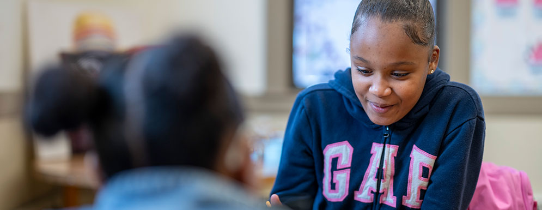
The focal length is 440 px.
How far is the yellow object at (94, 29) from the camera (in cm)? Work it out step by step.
Endpoints: (72, 31), (115, 31)
True size: about 26.8 cm
Size in pixels = 115 - 72 = 43 px
Depth = focal length * true size / size in pixels = 440 * 26.8 / 43 = 274.2 cm
